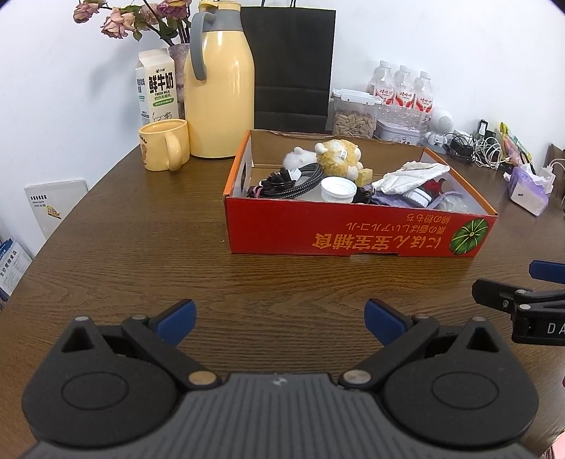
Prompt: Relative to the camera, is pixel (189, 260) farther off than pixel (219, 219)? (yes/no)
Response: no

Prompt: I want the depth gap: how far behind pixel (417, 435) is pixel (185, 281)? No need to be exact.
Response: 21 cm

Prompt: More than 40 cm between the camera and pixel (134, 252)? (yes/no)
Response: no

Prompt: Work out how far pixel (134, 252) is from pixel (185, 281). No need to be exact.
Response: 8 cm

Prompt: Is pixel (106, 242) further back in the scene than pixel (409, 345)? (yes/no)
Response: yes

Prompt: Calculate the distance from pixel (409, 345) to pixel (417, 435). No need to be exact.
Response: 4 cm

